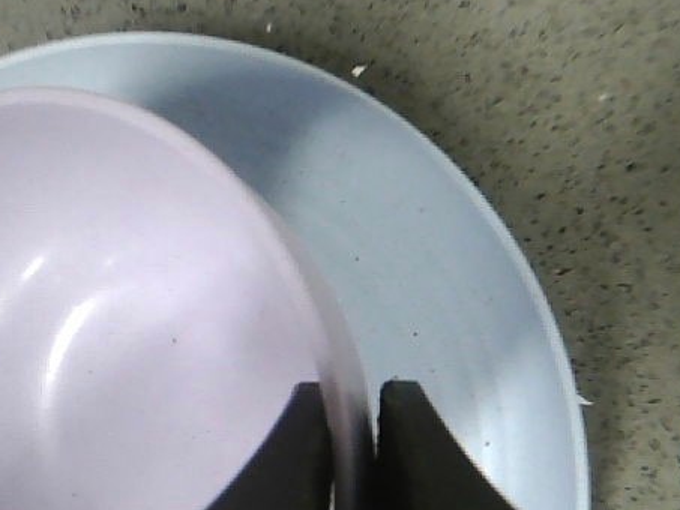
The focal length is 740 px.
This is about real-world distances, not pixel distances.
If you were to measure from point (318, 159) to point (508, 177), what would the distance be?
56 millimetres

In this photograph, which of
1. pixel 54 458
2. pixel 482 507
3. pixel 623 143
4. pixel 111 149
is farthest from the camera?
pixel 623 143

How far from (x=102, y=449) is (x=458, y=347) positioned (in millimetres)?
87

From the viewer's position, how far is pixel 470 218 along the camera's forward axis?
185mm

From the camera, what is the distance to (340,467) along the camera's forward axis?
0.099 meters

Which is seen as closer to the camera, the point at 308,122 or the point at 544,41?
the point at 308,122

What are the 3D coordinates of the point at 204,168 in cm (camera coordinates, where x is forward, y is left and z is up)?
(13.1, 2.3, 1.5)

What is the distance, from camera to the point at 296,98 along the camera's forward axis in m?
0.194

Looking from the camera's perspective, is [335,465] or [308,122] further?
[308,122]

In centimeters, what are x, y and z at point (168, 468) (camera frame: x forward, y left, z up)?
(17.1, 3.8, -4.8)

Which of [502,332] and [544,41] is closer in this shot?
[502,332]

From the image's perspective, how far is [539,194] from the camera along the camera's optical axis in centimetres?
20.9

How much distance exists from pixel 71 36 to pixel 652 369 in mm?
192

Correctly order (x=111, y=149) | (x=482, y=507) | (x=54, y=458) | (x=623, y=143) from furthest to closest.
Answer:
1. (x=623, y=143)
2. (x=54, y=458)
3. (x=111, y=149)
4. (x=482, y=507)

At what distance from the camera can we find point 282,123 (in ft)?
0.638

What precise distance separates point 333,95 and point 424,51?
42 mm

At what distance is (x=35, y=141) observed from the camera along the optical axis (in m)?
0.149

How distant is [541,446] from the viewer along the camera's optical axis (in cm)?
18.0

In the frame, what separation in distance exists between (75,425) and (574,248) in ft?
0.443

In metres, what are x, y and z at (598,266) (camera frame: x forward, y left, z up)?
(0.205, -0.071, -0.003)

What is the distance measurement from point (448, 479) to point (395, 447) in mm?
15

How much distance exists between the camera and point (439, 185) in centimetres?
18.6

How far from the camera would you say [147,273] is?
0.171 metres
